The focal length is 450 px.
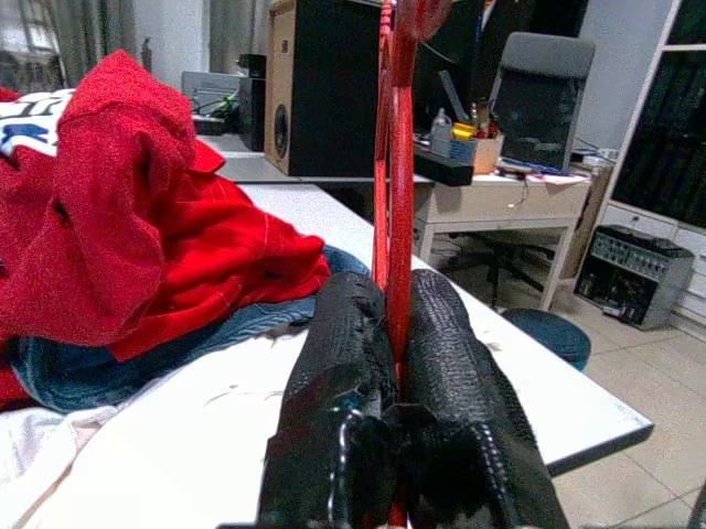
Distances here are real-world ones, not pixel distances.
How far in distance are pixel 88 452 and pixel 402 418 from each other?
0.214 m

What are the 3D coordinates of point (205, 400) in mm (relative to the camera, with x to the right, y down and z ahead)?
(-82, 78, 248)

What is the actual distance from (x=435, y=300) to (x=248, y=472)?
0.174m

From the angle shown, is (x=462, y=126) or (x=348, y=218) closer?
(x=348, y=218)

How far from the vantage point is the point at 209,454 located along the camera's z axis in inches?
8.49

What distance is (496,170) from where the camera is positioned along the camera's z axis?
1.169 meters

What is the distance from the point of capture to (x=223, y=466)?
0.210 metres

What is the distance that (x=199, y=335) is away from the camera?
0.275 m

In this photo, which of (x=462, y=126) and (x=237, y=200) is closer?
(x=237, y=200)

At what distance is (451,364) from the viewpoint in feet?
0.211

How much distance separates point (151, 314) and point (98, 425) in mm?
64

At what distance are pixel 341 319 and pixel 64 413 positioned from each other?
23.8 cm

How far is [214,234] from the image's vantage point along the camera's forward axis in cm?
28.7

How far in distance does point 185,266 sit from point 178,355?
0.177ft

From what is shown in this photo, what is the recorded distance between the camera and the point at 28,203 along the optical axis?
0.751ft

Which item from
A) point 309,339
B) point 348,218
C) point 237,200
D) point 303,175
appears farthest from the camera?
point 303,175

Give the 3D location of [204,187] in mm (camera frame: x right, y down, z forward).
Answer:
(-101, -49, 302)

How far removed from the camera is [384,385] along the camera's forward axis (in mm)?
64

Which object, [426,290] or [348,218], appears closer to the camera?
[426,290]

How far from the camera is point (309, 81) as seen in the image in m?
0.846

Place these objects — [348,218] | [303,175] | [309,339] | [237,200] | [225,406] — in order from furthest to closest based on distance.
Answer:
[303,175]
[348,218]
[237,200]
[225,406]
[309,339]

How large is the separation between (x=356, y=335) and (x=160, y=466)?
18.7 centimetres

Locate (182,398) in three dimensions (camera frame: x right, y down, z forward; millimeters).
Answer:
(-94, 76, 245)
